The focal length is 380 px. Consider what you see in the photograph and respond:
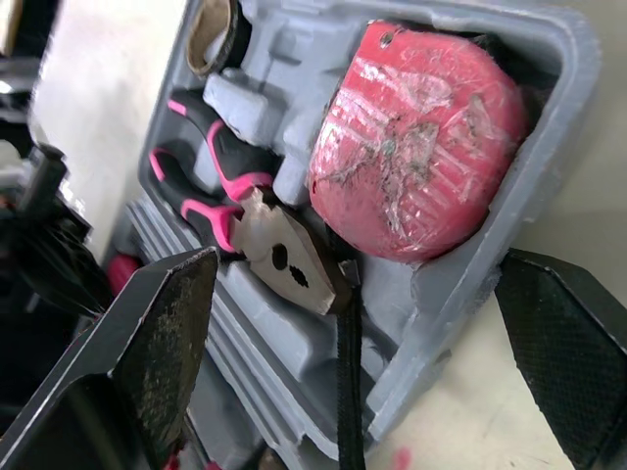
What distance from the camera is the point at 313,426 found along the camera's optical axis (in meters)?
0.110

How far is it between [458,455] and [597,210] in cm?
6.7

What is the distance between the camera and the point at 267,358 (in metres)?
0.128

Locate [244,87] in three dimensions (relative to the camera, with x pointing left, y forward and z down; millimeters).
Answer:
(30, 158, -62)

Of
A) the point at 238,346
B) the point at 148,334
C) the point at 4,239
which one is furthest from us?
the point at 4,239

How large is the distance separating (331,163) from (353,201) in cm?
1.2

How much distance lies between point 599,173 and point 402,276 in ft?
0.164

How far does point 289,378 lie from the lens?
4.86 inches

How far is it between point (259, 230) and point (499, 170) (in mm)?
85

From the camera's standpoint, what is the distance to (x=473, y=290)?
82mm

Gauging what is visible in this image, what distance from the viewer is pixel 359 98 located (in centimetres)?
10.1

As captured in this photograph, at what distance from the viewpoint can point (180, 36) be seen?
19.8cm

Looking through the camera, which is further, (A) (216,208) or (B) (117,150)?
(B) (117,150)

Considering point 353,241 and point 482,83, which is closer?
point 482,83

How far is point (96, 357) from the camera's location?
56 millimetres

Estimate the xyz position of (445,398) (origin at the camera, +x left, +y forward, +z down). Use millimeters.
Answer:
(-34, 98, 42)

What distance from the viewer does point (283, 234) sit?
0.424 ft

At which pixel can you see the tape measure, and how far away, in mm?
[416, 136], 91 mm
